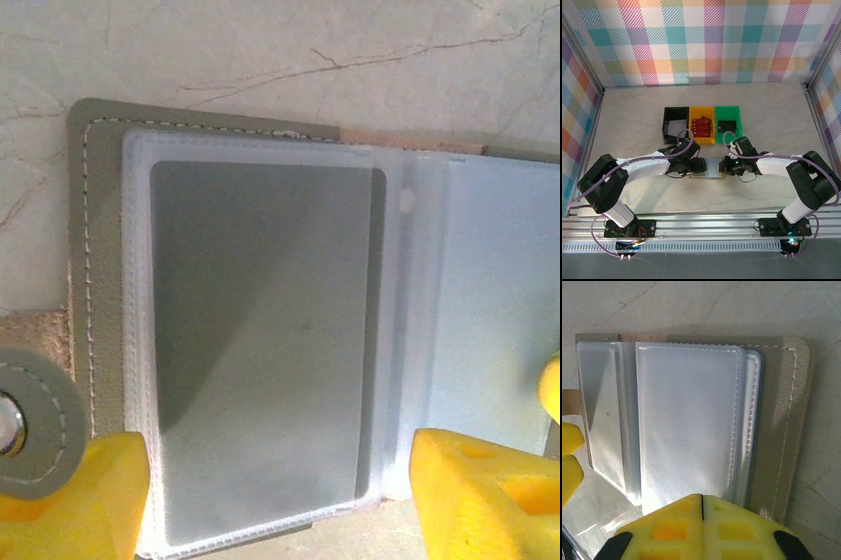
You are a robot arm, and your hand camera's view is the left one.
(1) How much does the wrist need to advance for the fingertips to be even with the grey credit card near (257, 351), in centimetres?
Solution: Approx. 1.7 cm
